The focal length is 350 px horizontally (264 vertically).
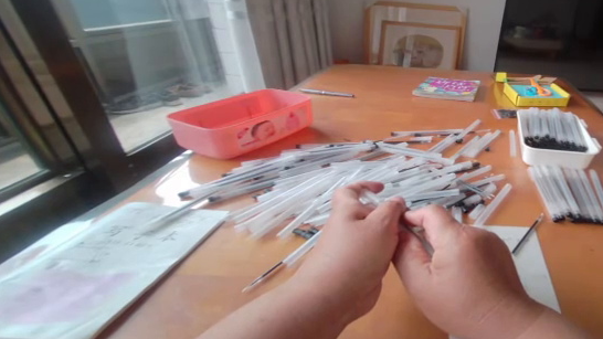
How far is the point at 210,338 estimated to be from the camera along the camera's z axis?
278 mm

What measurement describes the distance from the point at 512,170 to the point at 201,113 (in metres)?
0.559

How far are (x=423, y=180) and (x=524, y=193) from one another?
154mm

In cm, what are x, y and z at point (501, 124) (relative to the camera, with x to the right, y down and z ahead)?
(39.6, -10.9, 65.9)

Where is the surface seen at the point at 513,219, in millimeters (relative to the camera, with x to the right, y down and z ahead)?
(253, 94, 411)

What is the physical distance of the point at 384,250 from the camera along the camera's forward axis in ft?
0.936

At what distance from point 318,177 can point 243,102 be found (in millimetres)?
335

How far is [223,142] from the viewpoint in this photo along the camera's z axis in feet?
2.089

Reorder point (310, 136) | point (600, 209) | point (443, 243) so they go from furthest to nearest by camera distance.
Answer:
point (310, 136)
point (600, 209)
point (443, 243)

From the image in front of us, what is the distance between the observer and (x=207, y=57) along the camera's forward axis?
62.87 inches

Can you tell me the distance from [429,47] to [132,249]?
1.529m

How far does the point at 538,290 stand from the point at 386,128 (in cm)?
48.0

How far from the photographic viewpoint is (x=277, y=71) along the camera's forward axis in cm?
129.8

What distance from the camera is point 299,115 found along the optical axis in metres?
0.701

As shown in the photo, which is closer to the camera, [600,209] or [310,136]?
[600,209]

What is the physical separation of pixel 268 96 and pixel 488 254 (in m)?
0.648

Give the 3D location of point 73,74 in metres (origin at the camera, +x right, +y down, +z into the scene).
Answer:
(-0.453, -0.285, 0.983)

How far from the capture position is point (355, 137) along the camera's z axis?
70.1 cm

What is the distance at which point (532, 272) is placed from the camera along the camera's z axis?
34.4 cm

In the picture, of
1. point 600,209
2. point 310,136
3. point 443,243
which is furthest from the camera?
point 310,136

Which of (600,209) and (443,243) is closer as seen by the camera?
(443,243)

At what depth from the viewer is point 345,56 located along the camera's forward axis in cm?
182.8
